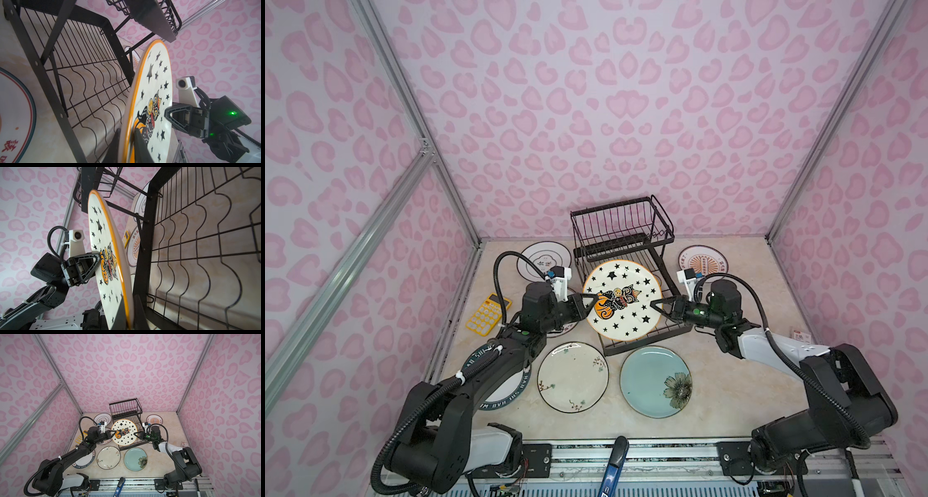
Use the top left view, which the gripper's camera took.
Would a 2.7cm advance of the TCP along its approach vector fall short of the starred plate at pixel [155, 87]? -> Yes
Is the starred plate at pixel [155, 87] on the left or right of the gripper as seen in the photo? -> Right
